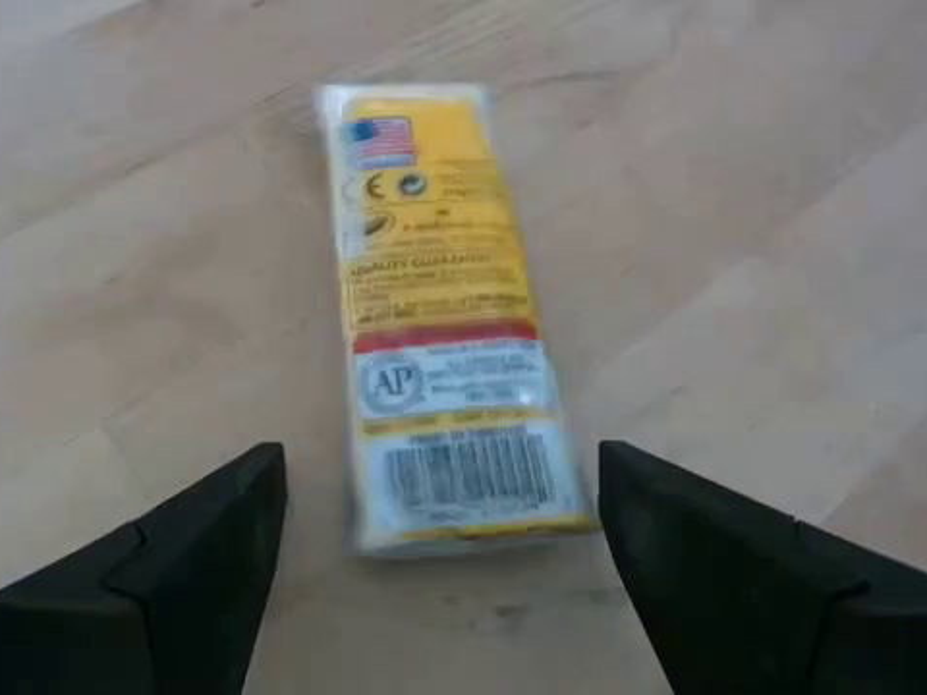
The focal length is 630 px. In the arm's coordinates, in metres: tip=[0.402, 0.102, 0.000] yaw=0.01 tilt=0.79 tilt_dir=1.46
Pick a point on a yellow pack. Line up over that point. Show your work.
Yellow pack: pixel (445, 317)
Where the gripper would land: (435, 462)
Error right in the image ≈ -0.001 m
Error up in the image ≈ 0.019 m
Image right, in the arm's axes = (cos(yaw), sin(yaw)) = (cos(0.01), sin(0.01)) = (1.000, 0.010)
Image up, in the arm's axes = (-sin(yaw), cos(yaw)) = (-0.010, 1.000)
Move = error right × image right + error up × image up = -0.001 × (1.000, 0.010) + 0.019 × (-0.010, 1.000) = (-0.001, 0.019) m
Target = tip + move = (0.402, 0.102) + (-0.001, 0.019) = (0.401, 0.121) m
Length of the move = √((-0.001)² + 0.019²) = 0.019 m
Lined up before moving (within 0.02 m)? 0.019 < 0.02, so yes
